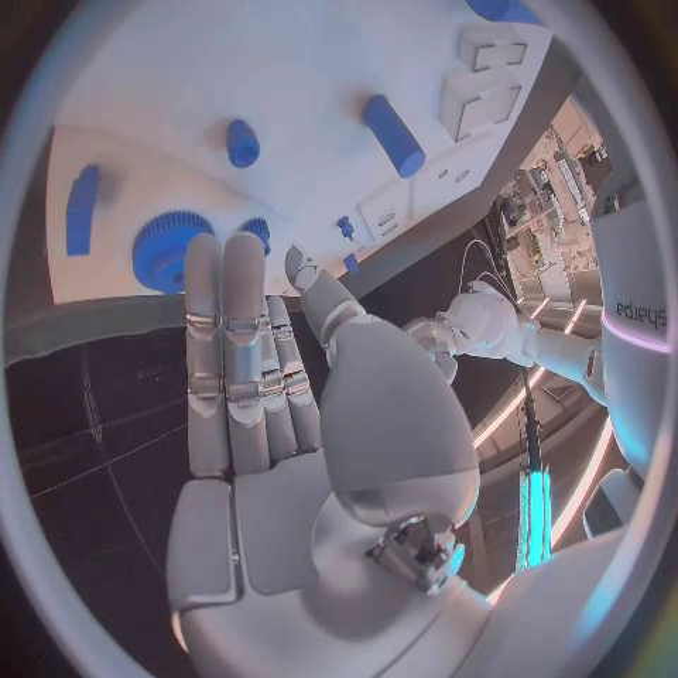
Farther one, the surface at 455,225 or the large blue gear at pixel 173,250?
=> the surface at 455,225
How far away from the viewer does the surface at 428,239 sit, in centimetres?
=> 45.6 centimetres
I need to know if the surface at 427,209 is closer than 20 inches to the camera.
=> yes
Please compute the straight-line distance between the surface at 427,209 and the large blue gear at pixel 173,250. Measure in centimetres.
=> 33.6 centimetres
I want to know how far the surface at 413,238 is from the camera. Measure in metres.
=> 0.384 metres
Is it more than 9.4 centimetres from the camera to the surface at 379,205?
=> yes
